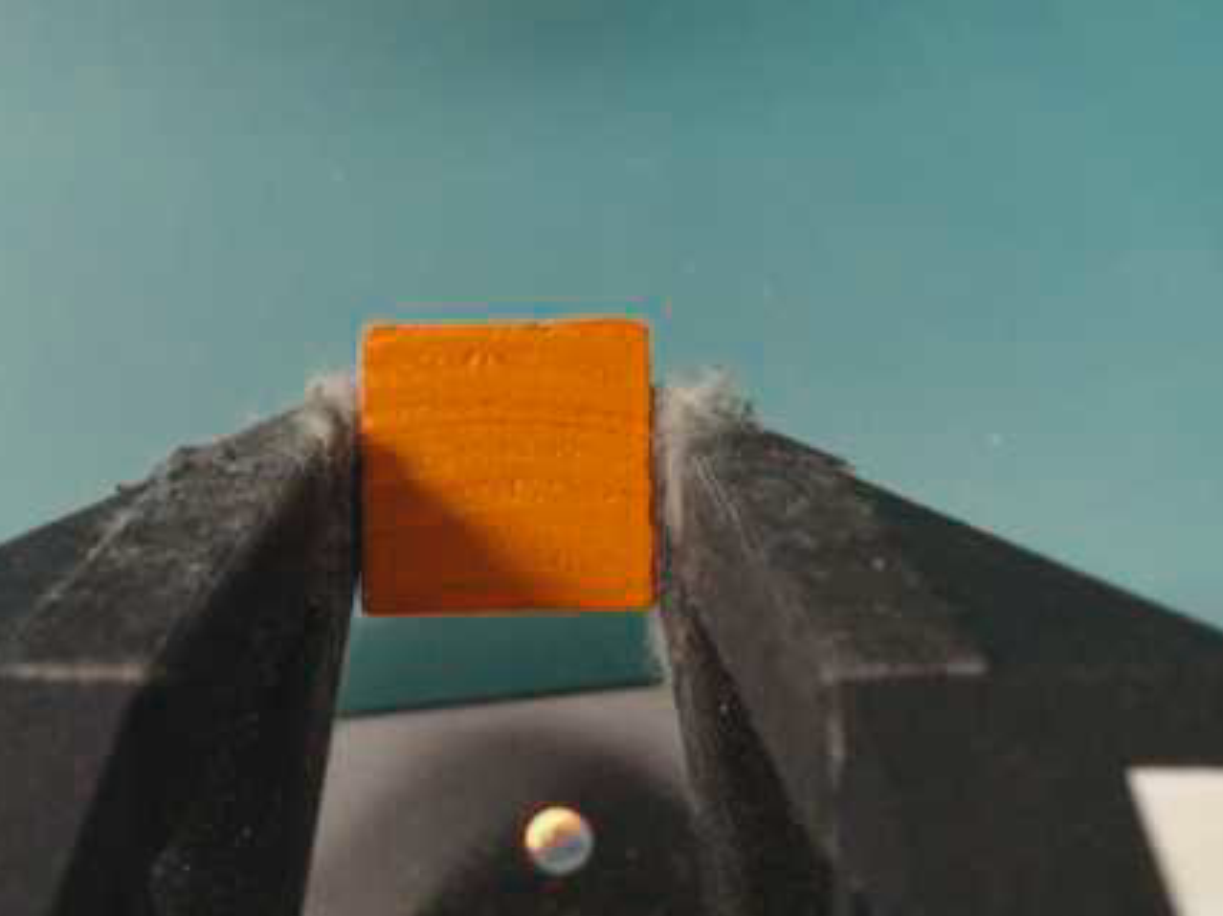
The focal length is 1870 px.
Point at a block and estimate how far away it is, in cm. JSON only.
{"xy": [509, 466], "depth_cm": 13.9}
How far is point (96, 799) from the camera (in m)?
0.080
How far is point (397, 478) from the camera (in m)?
0.140
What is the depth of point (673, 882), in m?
0.327
